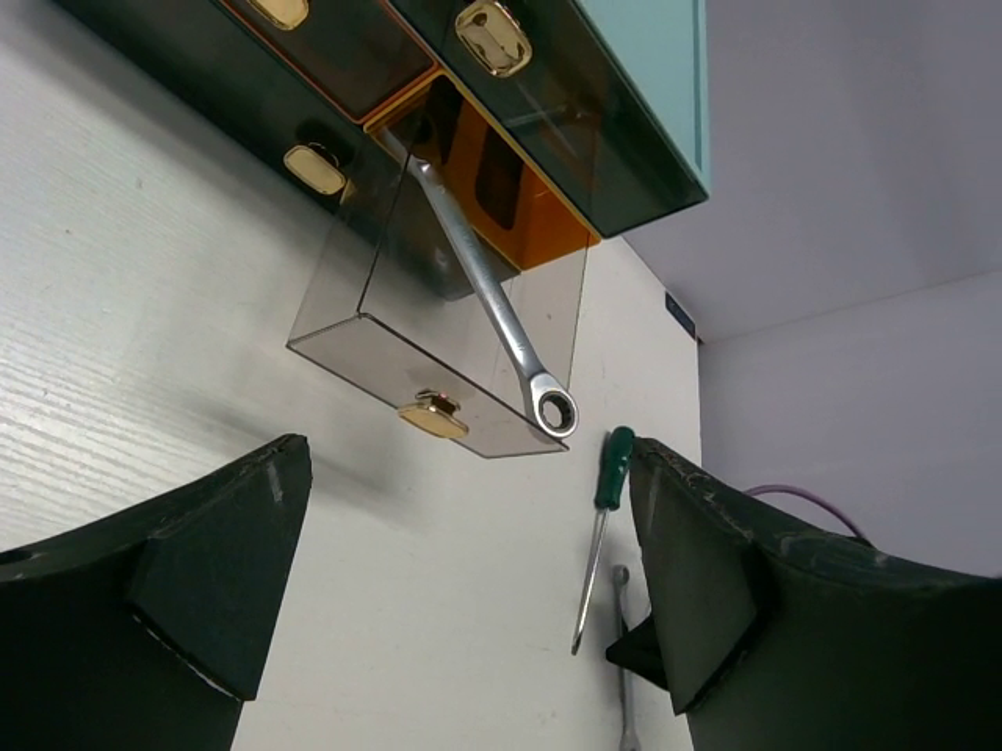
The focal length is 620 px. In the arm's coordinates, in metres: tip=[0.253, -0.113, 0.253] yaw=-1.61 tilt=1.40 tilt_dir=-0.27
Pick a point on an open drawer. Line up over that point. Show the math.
Open drawer: at (392, 335)
Spot straight below the gripper: (82, 538)
Error right in the picture ≈ 0.054 m
Error up in the picture ≈ 0.082 m
Picture right, in the arm's axes = (cos(yaw), sin(yaw)) = (cos(-1.61), sin(-1.61)) = (-0.039, -0.999)
Picture up, in the arm's axes = (-sin(yaw), cos(yaw)) = (0.999, -0.039)
Move = error right × picture right + error up × picture up = 0.054 × (-0.039, -0.999) + 0.082 × (0.999, -0.039) = (0.080, -0.057) m
Goal = tip + move = (0.253, -0.113) + (0.080, -0.057) = (0.333, -0.170) m
Distance to move = √(0.080² + (-0.057)²) = 0.098 m
Already lined up (within 0.02 m)? 0.098 ≥ 0.02, so no
